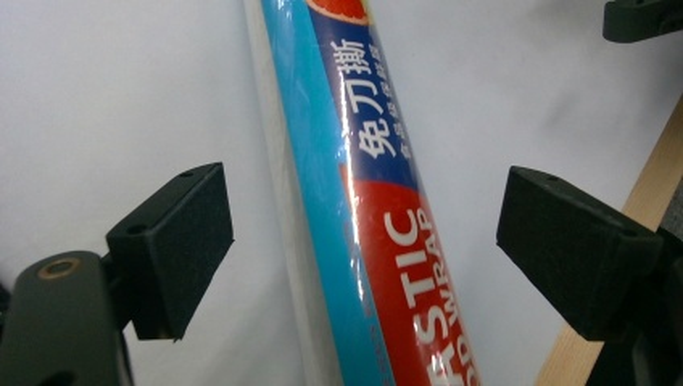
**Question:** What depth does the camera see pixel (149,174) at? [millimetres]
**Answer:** 168 millimetres

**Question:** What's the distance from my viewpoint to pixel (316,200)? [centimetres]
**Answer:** 11.9 centimetres

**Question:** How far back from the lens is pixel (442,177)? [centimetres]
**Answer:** 18.1 centimetres

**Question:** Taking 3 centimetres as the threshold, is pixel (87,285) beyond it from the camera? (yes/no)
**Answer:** yes

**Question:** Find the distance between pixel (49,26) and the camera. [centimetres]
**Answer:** 18.8 centimetres

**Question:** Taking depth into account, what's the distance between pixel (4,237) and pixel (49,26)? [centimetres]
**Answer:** 11.5 centimetres

